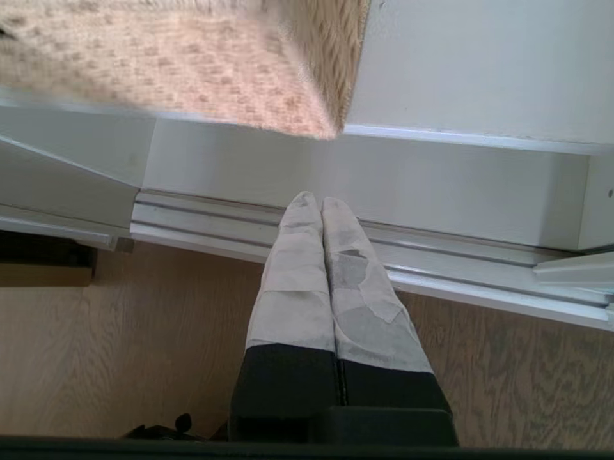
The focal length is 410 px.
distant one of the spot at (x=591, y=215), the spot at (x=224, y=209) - The spot at (x=224, y=209).
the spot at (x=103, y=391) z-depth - 35.0 inches.
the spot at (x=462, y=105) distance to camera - 9.7 inches.
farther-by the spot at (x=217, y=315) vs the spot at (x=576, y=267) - 14.6 inches.
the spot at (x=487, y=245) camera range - 26.5 inches.
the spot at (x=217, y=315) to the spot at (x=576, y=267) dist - 24.6 inches.
